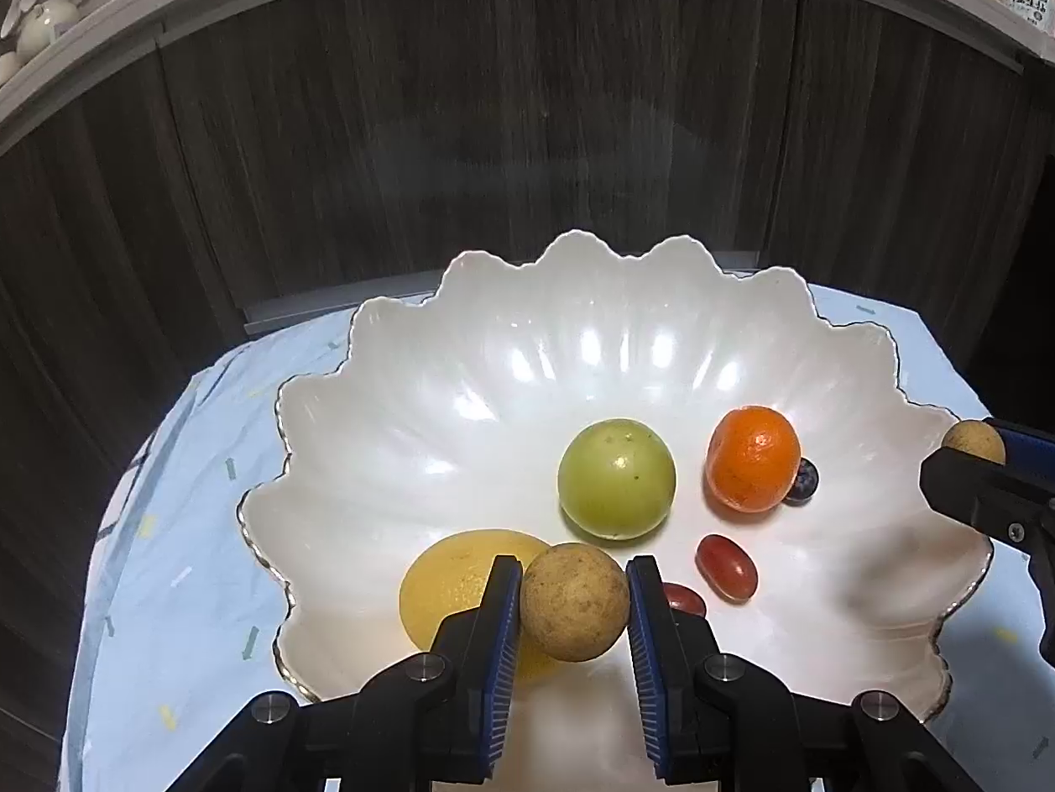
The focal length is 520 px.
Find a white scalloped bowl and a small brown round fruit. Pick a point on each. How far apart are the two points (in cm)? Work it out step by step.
White scalloped bowl: pixel (496, 374), depth ≈ 26.7 cm
Small brown round fruit: pixel (573, 602), depth ≈ 10.4 cm
Gap in the image plane ≈ 7.9 cm
Depth gap = 26.7 − 10.4 = 16.3 cm
Total distance = √(gap in the image plane² + depth gap²) = √(7.9² + 16.3²) = 18.1 cm
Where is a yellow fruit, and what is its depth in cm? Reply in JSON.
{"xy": [458, 584], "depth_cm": 14.5}
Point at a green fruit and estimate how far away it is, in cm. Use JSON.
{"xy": [615, 479], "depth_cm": 19.1}
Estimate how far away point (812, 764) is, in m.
0.060
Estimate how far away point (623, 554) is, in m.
0.210
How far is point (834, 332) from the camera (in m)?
0.233
